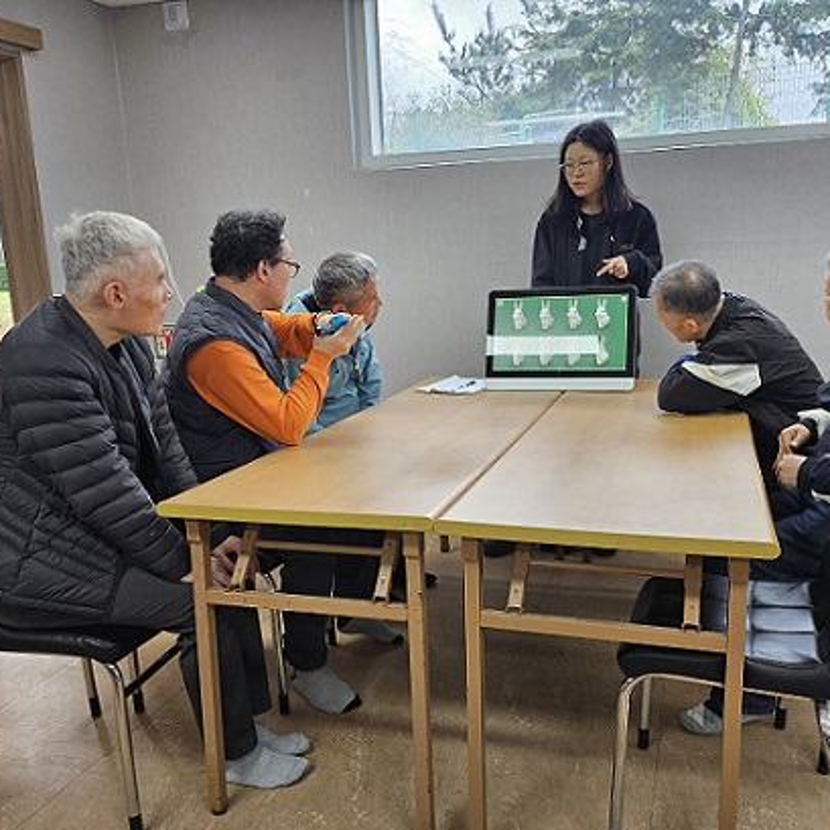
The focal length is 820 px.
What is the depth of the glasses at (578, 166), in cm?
316.4
